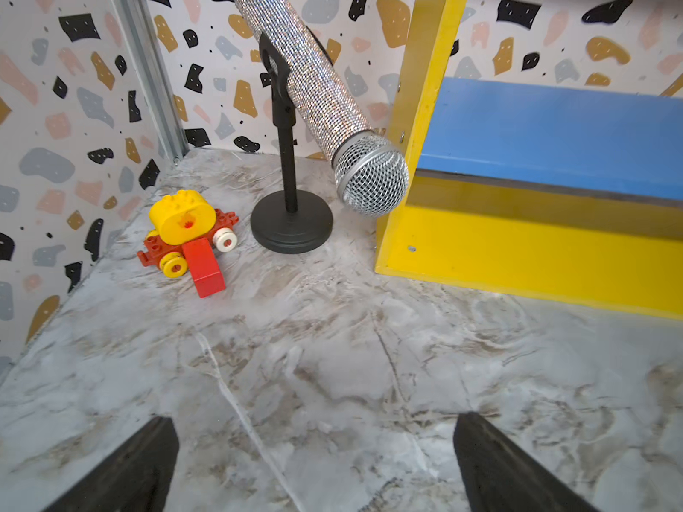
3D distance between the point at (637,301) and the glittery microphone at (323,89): 40.3 cm
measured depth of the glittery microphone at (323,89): 20.9 cm
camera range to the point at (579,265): 38.0 cm
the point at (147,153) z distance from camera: 46.3 cm
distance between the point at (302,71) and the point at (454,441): 22.7 cm
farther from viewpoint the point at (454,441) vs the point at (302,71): The point at (302,71)
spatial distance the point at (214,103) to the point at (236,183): 15.2 cm
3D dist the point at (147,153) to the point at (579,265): 64.6 cm
